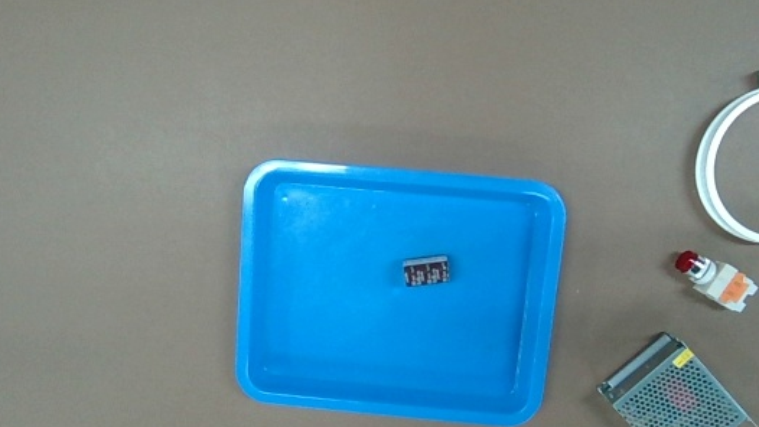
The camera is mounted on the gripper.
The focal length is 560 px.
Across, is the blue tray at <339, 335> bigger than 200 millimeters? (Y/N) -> Y
